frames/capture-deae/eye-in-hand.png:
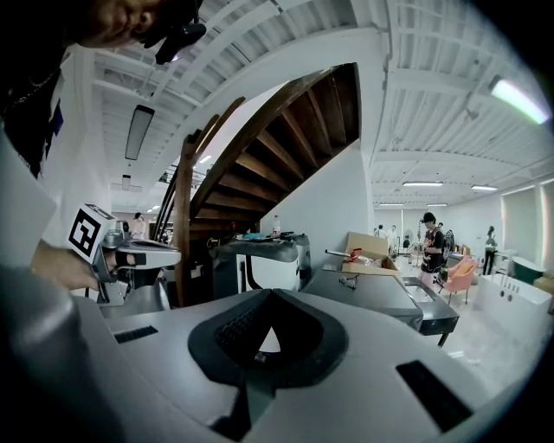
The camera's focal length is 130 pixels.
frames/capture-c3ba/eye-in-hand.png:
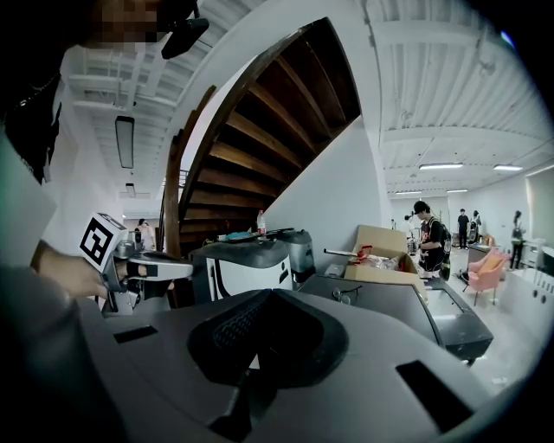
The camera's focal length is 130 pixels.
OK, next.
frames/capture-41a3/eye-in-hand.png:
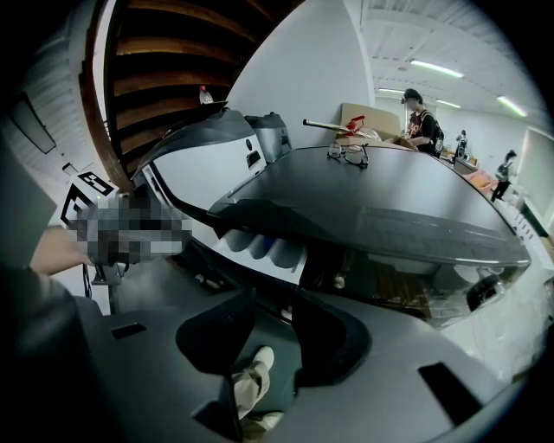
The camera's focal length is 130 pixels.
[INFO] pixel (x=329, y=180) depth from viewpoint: 0.23 meters
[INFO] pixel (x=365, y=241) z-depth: 0.11 meters
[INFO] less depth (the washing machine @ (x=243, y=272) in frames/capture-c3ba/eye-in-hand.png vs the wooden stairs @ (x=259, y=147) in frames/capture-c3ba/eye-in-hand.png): the washing machine
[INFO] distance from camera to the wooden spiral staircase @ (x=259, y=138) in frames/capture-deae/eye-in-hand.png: 0.97 meters
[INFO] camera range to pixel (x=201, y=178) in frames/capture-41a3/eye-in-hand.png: 0.40 meters
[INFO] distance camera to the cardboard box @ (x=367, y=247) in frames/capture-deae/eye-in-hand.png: 1.50 meters
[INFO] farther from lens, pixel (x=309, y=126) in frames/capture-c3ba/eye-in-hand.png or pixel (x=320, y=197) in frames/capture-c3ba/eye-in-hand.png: pixel (x=320, y=197) in frames/capture-c3ba/eye-in-hand.png
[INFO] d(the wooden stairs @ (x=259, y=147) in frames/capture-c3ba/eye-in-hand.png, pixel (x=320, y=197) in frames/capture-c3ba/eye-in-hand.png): 0.98 meters
